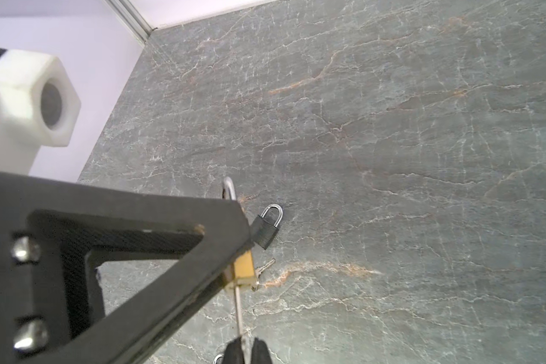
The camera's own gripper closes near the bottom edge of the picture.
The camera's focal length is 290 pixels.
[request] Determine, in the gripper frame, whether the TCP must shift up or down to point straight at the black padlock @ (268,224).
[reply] It's down in the gripper's frame.
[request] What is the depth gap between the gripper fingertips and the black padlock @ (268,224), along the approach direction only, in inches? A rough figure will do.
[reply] About 9 in.
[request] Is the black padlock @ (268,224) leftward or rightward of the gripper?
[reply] Going by the photo, right.
